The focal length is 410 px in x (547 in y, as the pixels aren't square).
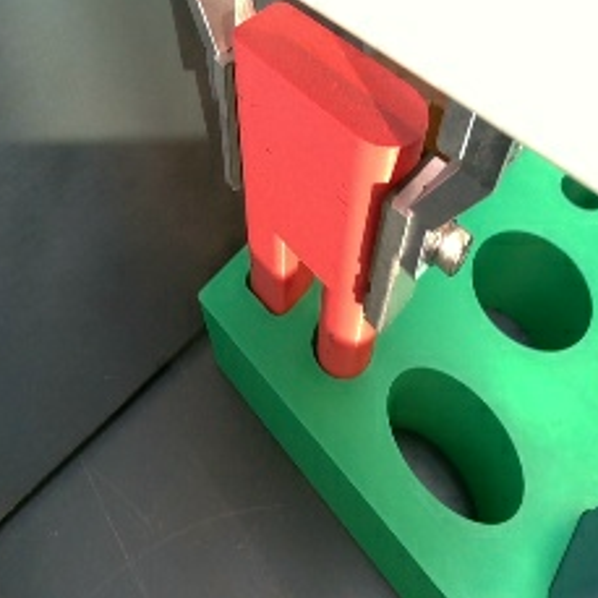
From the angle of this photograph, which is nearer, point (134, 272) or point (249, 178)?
point (249, 178)

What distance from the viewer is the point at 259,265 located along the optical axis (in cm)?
18.2

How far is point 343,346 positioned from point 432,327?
0.151 feet

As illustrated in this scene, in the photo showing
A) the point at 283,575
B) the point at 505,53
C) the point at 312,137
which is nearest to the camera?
the point at 505,53

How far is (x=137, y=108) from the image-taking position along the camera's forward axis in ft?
0.684

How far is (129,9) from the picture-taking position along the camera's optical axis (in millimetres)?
204

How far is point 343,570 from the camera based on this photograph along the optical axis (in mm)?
184

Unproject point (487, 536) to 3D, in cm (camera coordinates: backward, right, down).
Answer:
(-14.3, 6.6, 6.3)

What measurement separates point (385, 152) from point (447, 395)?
0.104 metres

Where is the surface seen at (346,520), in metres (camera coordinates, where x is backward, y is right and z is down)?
(-0.183, 0.021, 0.075)

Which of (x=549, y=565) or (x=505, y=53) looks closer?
(x=505, y=53)

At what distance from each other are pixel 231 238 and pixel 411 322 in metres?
0.110

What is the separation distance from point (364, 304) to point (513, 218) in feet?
0.380

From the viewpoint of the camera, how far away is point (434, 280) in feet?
0.634

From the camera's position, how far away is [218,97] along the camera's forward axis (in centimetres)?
14.7

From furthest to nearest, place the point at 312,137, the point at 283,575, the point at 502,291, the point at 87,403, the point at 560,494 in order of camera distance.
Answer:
1. the point at 502,291
2. the point at 87,403
3. the point at 283,575
4. the point at 560,494
5. the point at 312,137

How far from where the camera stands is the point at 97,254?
0.203 m

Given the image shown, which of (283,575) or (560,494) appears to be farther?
(283,575)

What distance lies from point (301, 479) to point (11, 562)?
141 millimetres

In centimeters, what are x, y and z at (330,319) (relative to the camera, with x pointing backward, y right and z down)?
(-15.7, 1.2, 0.6)

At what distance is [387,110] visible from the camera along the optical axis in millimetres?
112

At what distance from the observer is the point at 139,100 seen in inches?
8.23

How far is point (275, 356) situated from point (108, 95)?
0.130 meters
